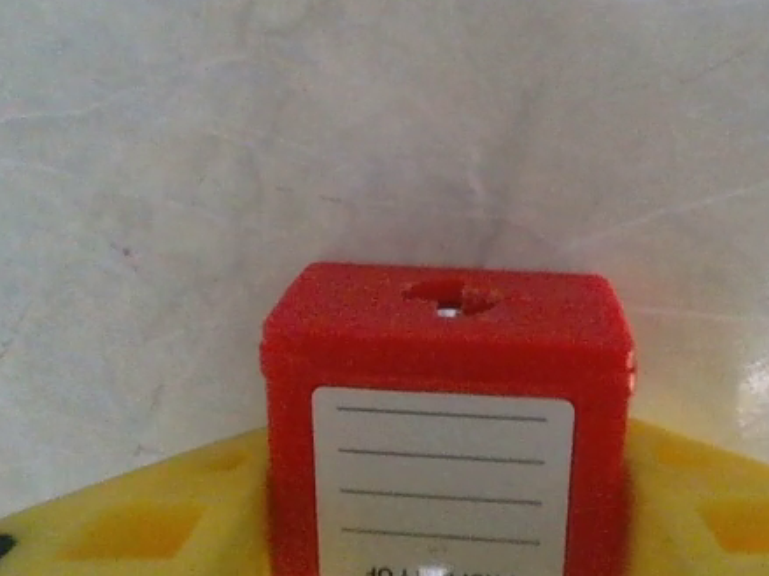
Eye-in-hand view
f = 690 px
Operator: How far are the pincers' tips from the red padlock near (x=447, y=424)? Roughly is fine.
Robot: Approximately 3 cm.
